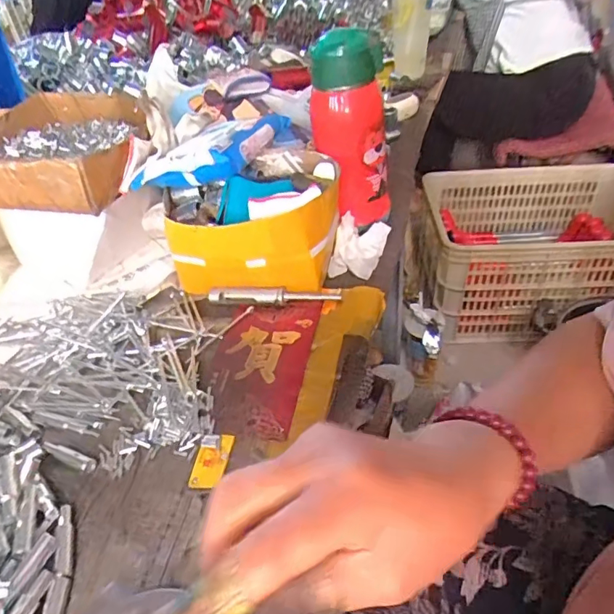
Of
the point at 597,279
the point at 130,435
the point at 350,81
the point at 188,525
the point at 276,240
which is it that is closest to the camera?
the point at 188,525

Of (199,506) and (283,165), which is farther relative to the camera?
(283,165)

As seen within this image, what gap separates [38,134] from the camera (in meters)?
0.604

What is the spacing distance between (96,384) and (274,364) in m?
0.161

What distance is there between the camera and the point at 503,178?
132.6 centimetres

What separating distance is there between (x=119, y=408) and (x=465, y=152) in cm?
153.2

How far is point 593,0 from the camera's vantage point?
1.578 metres

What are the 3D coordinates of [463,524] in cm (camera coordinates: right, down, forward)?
(7.2, 10.0, 23.1)

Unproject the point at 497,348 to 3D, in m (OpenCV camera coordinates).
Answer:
(0.469, 0.101, 1.241)

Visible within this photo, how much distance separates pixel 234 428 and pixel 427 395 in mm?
830

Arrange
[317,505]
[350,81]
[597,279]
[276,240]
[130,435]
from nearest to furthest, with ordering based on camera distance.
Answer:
[317,505]
[130,435]
[276,240]
[350,81]
[597,279]

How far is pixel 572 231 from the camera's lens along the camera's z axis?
1.412 meters

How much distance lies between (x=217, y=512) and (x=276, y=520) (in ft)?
0.090

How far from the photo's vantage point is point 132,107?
2.004 ft

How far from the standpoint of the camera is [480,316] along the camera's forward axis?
1187 mm

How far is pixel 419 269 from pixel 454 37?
66.1cm

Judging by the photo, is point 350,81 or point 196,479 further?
point 350,81

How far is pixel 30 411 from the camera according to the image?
436 millimetres

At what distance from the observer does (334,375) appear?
0.427 meters

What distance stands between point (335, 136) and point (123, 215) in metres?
0.265

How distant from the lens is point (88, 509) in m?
0.360

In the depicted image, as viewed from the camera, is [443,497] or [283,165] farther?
[283,165]

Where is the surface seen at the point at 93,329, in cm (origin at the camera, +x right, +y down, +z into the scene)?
(-20.5, 2.2, 48.5)
